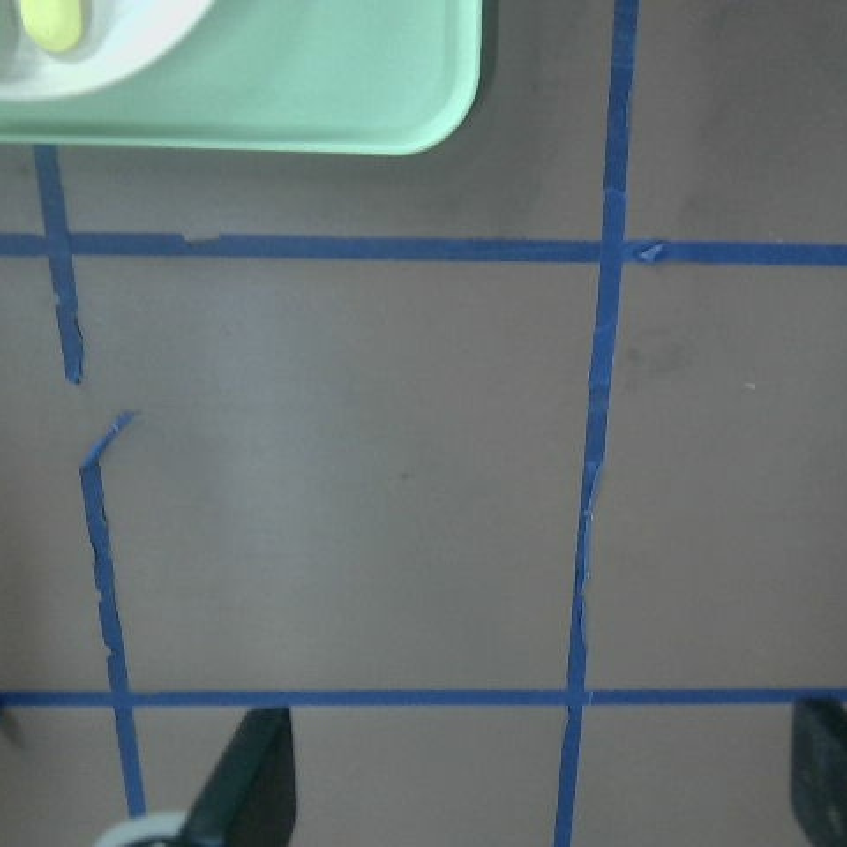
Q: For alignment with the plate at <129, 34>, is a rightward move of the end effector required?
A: No.
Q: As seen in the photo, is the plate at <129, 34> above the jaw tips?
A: Yes.
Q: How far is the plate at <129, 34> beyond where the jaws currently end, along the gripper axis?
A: Approx. 18.0 cm.
